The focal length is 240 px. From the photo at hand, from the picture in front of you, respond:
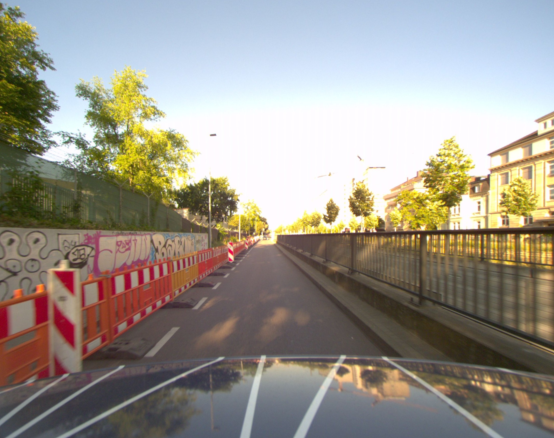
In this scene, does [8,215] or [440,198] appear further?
[440,198]

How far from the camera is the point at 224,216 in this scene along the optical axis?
63611 mm

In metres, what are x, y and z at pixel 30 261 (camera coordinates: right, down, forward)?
(-5.04, 0.87, 4.46)

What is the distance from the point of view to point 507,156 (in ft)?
147

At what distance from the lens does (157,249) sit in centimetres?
1003

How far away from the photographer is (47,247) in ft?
16.0

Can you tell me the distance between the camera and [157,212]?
13449mm

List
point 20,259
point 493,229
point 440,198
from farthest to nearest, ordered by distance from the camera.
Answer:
point 493,229 → point 440,198 → point 20,259

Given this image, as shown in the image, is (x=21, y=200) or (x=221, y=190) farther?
(x=221, y=190)

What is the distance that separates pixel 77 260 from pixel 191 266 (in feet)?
9.24

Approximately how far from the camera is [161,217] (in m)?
14.2

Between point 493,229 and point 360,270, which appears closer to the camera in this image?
point 360,270

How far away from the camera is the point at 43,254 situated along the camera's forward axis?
4813mm

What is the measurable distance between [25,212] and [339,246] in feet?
28.2

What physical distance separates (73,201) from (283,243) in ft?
69.7

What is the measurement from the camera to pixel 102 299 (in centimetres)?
295

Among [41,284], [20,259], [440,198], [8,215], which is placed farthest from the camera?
[440,198]

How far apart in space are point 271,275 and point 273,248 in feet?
55.3

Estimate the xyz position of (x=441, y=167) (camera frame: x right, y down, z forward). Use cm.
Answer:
(812, -246, 1246)

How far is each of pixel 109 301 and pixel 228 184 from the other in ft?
180

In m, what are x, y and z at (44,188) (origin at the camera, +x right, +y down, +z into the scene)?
(-6.90, -0.88, 6.66)

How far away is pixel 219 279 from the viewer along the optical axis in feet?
29.7

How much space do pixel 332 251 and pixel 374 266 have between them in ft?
9.47
